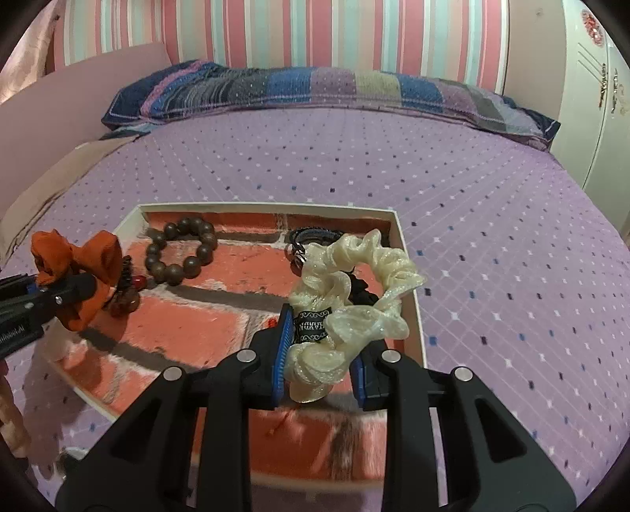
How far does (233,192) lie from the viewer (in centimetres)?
33.5

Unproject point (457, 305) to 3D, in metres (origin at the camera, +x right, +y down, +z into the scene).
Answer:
(0.134, 0.051, 0.195)

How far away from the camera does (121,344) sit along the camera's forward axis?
0.160 m

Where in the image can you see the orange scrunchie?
(79, 268)

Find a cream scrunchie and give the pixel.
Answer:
(354, 292)

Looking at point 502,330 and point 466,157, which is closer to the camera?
point 502,330

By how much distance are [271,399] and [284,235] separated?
0.210m

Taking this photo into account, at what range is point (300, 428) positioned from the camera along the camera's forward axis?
0.128 m

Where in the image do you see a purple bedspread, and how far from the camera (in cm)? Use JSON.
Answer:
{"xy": [492, 236], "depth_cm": 26.1}

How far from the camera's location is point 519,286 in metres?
0.202

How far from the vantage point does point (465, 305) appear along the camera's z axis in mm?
193

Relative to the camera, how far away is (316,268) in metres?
0.111

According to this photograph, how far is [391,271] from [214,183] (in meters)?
0.341

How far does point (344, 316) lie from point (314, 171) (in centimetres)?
31.3

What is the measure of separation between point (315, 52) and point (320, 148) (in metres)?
1.157

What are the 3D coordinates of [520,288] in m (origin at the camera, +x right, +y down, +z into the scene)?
(0.232, 0.043, 0.199)

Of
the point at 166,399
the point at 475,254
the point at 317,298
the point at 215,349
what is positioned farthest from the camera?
the point at 475,254

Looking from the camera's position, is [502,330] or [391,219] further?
[391,219]

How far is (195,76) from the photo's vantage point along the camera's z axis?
955 millimetres

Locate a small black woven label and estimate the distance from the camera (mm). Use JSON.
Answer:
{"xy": [311, 325], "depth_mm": 106}

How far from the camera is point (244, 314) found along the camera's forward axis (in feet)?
0.631
